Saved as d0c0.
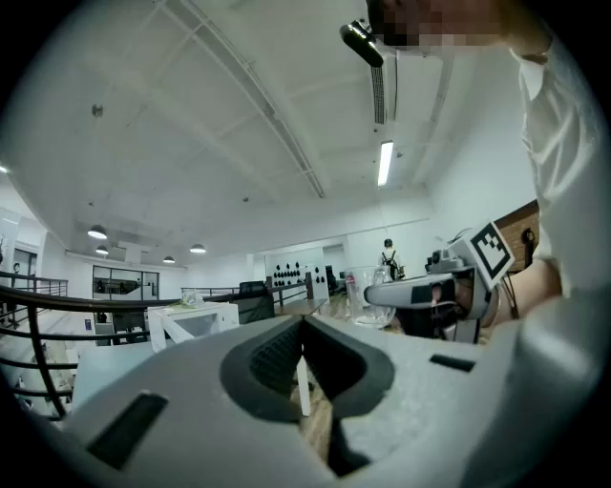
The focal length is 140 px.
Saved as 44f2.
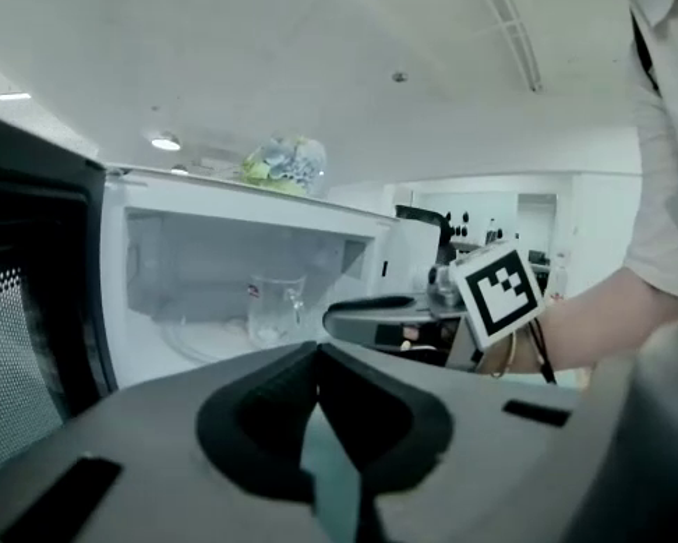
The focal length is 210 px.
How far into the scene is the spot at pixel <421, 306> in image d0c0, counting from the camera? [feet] 0.4
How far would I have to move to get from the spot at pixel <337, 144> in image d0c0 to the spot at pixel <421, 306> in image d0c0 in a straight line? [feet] 10.1
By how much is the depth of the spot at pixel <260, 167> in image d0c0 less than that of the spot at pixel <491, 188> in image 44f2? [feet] 2.6
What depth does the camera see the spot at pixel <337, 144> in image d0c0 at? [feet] 8.0
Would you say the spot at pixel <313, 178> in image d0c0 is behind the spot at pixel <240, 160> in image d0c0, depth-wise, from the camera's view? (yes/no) yes
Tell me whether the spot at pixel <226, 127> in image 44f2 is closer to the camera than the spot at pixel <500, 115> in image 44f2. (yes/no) no
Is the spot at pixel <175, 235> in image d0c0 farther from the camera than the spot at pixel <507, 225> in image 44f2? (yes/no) yes
